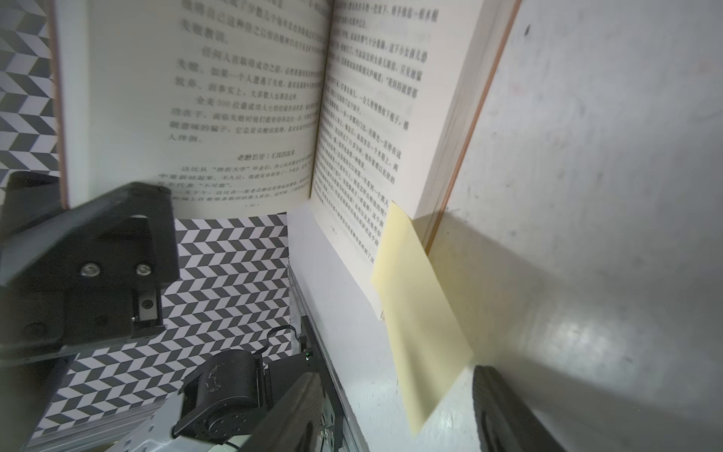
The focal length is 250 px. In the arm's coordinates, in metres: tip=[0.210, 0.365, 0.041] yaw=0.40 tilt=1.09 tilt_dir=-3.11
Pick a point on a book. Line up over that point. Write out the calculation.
Book: pixel (262, 106)
Going straight down, the gripper lands at: (371, 376)
Offset right in the picture: about -0.089 m
Offset up in the picture: about 0.109 m
Picture right, in the arm's axes = (cos(yaw), sin(yaw)) = (cos(0.40), sin(0.40)) = (0.921, 0.389)
Picture up, in the arm's axes = (-sin(yaw), cos(yaw)) = (-0.389, 0.921)
Move = offset right * picture right + offset up * picture up = -0.089 * (0.921, 0.389) + 0.109 * (-0.389, 0.921) = (-0.124, 0.066) m
Goal = tip + move = (0.210, 0.365) + (-0.124, 0.066) = (0.086, 0.431) m
Distance to move = sqrt((-0.124)^2 + 0.066^2) = 0.140 m
Lined up before moving (within 0.02 m)? 0.140 >= 0.02, so no
